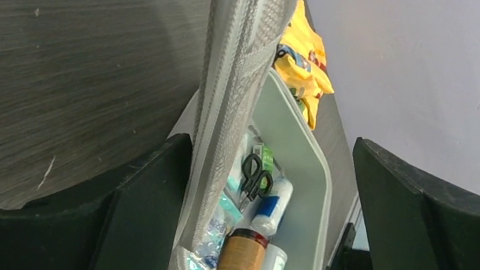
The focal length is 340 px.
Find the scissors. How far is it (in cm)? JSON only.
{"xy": [255, 174], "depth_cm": 41.9}
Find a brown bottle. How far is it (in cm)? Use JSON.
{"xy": [243, 254], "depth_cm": 35.5}
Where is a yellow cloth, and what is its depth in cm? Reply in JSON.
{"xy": [300, 63], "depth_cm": 60.8}
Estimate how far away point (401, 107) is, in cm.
83.6
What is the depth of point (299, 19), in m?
0.686
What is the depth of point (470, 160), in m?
0.808
